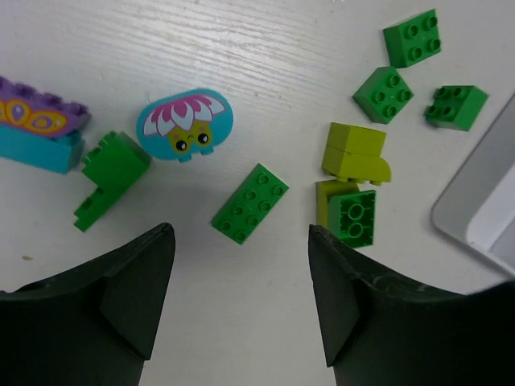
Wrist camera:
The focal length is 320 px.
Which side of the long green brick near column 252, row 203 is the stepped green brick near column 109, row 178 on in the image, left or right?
Left
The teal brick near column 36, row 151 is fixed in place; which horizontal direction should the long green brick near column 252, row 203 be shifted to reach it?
Left
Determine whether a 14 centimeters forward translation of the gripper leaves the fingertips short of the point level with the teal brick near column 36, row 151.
No
